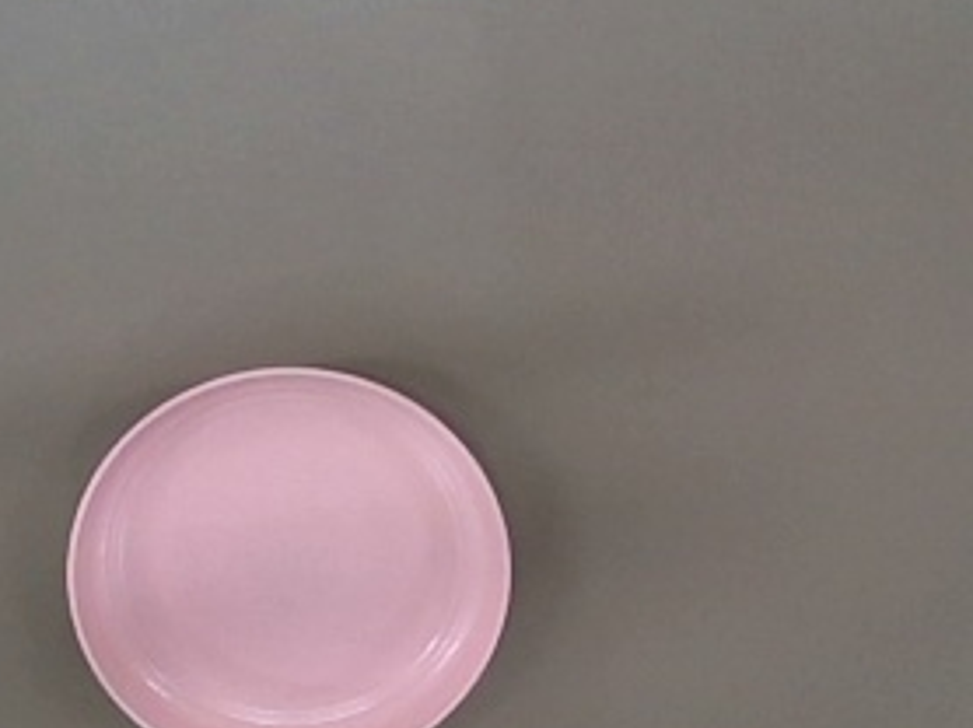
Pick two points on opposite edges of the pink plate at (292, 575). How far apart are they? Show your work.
Actual span ≈ 19.7 cm
Edges: (68, 572), (509, 572)
Apparent span = 509 - 68 = 441 px
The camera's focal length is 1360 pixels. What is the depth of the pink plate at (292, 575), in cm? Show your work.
Distance from the camera = focal length * actual span / apparent span = 1360 * 19.7 / 441 = 60.8 cm
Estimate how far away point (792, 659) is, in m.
0.669
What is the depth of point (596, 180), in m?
0.596
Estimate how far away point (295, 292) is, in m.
0.598
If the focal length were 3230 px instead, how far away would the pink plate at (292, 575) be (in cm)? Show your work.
Distance from the camera = focal length * actual span / apparent span = 3230 * 19.7 / 441 = 144.3 cm
